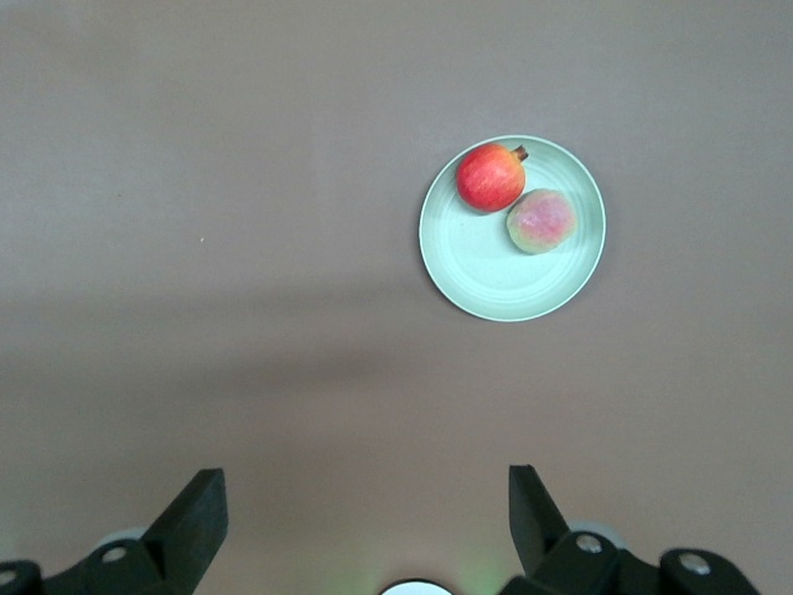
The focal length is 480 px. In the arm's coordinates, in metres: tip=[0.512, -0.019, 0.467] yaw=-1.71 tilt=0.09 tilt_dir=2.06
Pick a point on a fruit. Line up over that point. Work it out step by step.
Fruit: at (491, 174)
Going straight down, the gripper lands at: (414, 284)
Offset right in the picture ~ 0.089 m
Offset up in the picture ~ 0.132 m
Picture right, in the arm's axes = (cos(yaw), sin(yaw)) = (cos(-1.71), sin(-1.71)) = (-0.139, -0.990)
Picture up, in the arm's axes = (-sin(yaw), cos(yaw)) = (0.990, -0.139)
Move = offset right * picture right + offset up * picture up = 0.089 * (-0.139, -0.990) + 0.132 * (0.990, -0.139) = (0.118, -0.106) m
New position = tip + move = (0.512, -0.019) + (0.118, -0.106) = (0.630, -0.125) m
Distance to move = sqrt(0.118**2 + (-0.106)**2) = 0.159 m
Already lined up (within 0.02 m)? 0.159 >= 0.02, so no
